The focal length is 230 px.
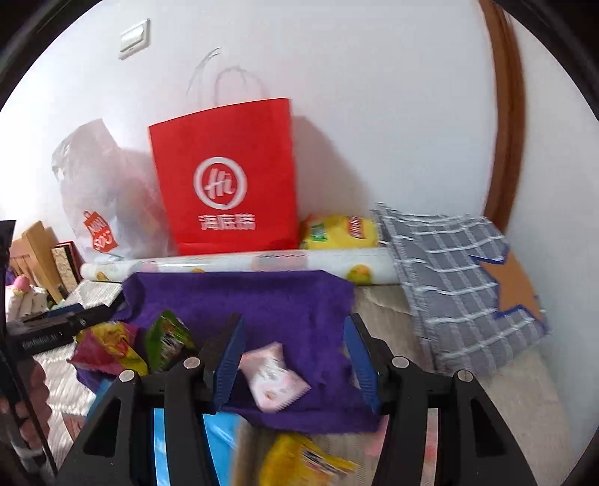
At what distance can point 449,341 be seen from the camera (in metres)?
0.201

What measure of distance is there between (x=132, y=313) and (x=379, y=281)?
393mm

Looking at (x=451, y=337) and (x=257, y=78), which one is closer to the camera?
(x=451, y=337)

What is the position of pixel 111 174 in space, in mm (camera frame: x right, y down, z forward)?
(-328, -153, 291)

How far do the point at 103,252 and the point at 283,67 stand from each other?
50.3cm

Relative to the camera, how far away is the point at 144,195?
36.6 centimetres

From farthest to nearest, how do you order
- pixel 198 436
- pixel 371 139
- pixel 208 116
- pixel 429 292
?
pixel 371 139 → pixel 208 116 → pixel 429 292 → pixel 198 436

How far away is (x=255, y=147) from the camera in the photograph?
28.7cm

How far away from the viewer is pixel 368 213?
45.6cm

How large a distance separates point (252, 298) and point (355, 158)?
0.312m

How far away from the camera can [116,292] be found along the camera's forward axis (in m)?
0.348

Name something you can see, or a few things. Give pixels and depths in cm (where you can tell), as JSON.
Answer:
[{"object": "yellow packet", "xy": [300, 464]}, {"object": "yellow snack bag", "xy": [340, 232], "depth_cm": 40.9}, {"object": "grey checked cloth", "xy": [460, 280], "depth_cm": 27.8}]

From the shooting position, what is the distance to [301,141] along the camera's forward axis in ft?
1.259

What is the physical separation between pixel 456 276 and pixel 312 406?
0.273 m

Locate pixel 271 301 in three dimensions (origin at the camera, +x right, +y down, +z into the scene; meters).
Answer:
(-0.035, 0.059, 0.320)

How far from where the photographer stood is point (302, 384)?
205 millimetres

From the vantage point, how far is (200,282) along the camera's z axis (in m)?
0.336

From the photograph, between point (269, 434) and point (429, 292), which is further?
point (429, 292)
